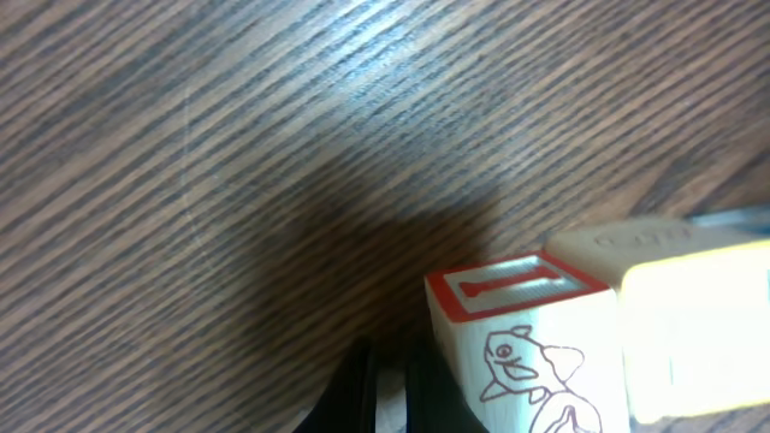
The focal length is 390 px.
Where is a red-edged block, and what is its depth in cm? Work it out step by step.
Location: (458, 284)
Endpoints: (437, 299), (577, 270)
Size in the image = sqrt((577 - 437)**2 + (299 - 270)**2) = 143 px
Physical size ~ 3.0 cm
Depth = focal length * physical size / size in the image = 390 * 3.0 / 143 = 8.2 cm
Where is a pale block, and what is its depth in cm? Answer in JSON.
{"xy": [522, 312], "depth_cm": 6.8}
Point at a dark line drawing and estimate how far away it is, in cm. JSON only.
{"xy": [533, 367], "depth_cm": 6.8}
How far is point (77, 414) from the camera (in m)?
0.096
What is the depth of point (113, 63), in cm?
8.5
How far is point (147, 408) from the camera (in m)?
0.097
